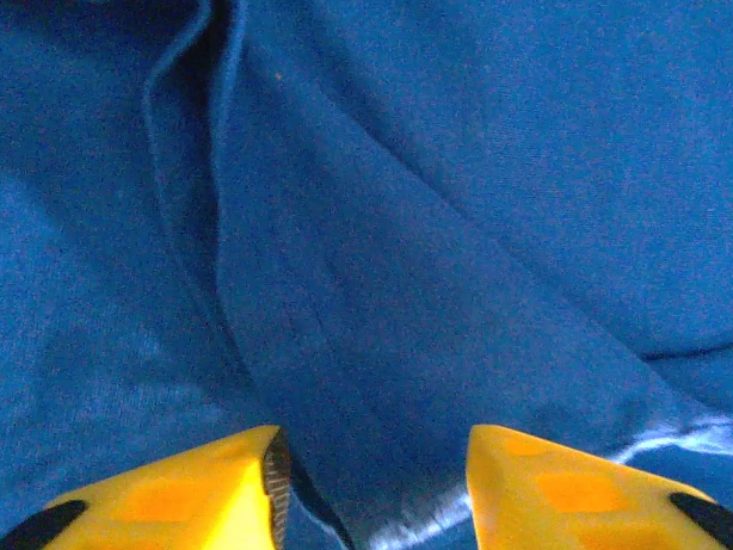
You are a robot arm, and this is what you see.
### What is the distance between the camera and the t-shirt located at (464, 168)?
Approx. 11.4 cm.

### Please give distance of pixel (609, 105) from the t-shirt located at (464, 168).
Approx. 4.5 cm.

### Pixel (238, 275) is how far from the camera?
Approx. 10.3 cm.

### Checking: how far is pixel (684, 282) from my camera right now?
Approx. 14.1 cm.

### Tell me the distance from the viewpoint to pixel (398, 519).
Approx. 11.7 cm.

